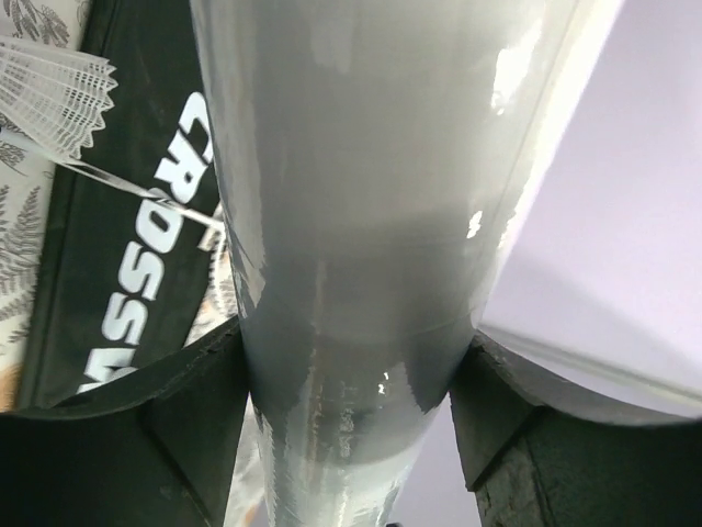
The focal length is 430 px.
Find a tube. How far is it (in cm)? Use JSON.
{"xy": [388, 131], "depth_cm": 6.2}
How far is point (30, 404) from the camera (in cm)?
28.8
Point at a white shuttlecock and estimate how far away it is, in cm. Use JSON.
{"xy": [55, 88], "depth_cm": 21.5}
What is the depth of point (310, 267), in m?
0.079
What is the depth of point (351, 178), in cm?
6.7
